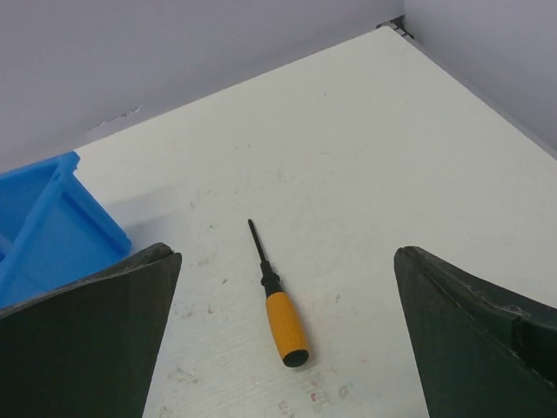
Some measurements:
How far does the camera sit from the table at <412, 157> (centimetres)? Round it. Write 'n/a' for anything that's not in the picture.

37 centimeters

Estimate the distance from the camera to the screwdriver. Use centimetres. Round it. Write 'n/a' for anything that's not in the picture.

29 centimeters

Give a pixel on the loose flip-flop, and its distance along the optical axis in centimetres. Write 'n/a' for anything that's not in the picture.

n/a

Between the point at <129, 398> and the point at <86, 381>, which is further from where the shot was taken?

The point at <129, 398>

